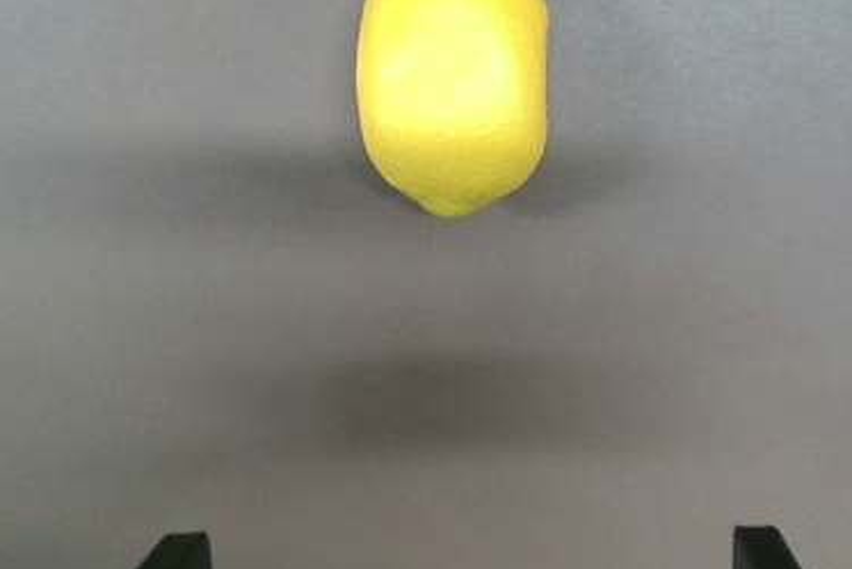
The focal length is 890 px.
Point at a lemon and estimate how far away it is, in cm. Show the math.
Pixel: (453, 21)
Edge pixels: (357, 62), (544, 65)
Apparent span = sqrt((544 - 357)^2 + (65 - 62)^2) = 187 px
Physical span ≈ 5.3 cm
Distance = focal length * physical span / apparent span = 890 * 5.3 / 187 = 25.2 cm
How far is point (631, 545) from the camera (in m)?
0.32
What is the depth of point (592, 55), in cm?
29.6
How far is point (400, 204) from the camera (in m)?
0.31
